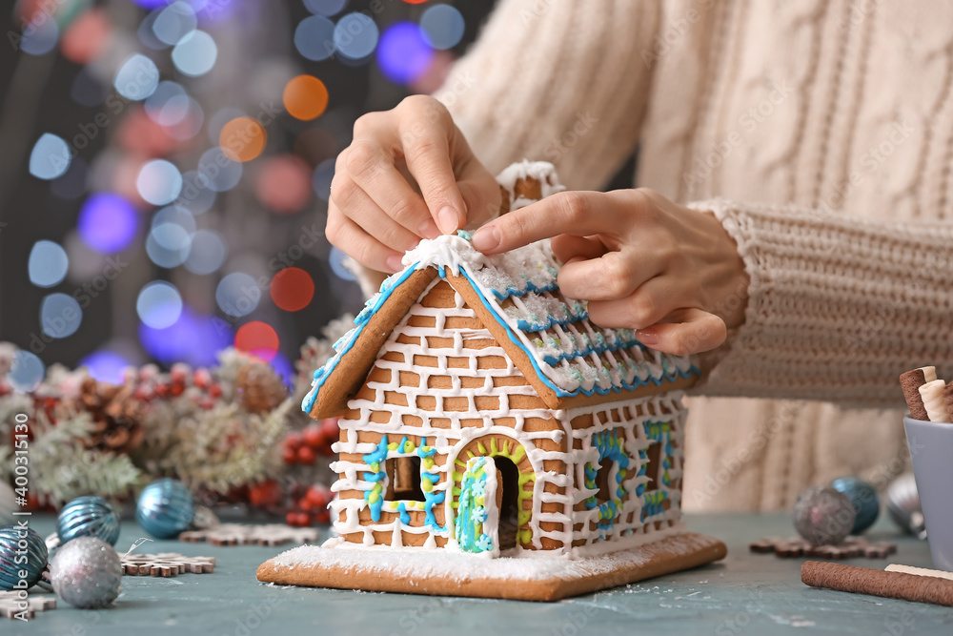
How broad is the silver glitter ornament at (x=86, y=573) in inches?
1.6 inches.
The gingerbread board base: how long in inches?
10.5 inches.
Of the pine cone at (x=111, y=415) and the gingerbread house roof, which is a longer way from the camera?
The pine cone.
The small blue bauble at (x=88, y=520), the gingerbread house roof: bigger?
The gingerbread house roof.
